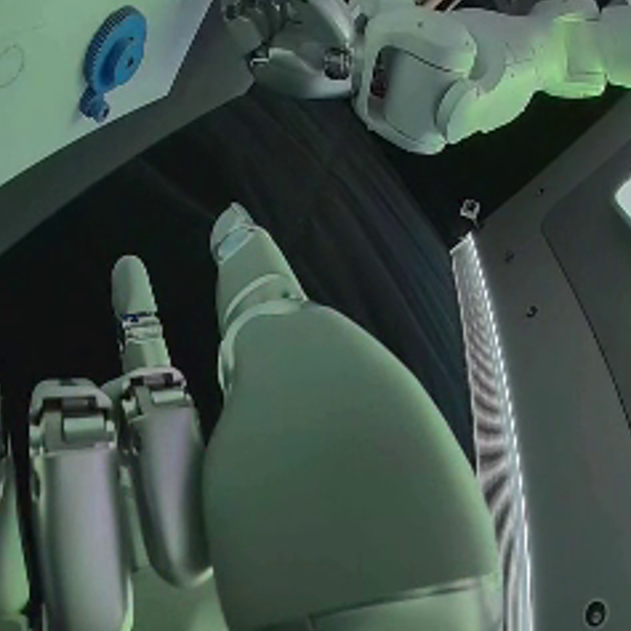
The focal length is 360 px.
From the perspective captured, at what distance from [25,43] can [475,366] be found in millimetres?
2287

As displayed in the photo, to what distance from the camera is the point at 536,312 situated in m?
2.06

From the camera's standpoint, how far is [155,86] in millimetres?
358

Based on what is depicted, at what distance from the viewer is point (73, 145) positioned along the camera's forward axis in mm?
288

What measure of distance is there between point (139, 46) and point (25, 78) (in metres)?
0.10

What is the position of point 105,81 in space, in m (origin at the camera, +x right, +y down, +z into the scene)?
(-0.157, -0.155, 0.229)

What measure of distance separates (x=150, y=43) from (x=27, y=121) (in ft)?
0.47

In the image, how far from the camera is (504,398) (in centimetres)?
187.2

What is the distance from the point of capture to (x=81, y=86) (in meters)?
0.22

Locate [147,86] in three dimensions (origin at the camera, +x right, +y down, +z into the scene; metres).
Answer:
(-0.174, -0.208, 0.338)

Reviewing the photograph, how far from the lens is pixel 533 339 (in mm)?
1960

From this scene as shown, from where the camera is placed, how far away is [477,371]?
205.2 cm

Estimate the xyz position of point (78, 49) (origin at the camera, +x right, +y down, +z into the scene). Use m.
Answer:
(-0.157, -0.159, 0.192)

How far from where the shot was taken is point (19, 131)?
183 mm

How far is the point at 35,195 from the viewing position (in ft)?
0.89
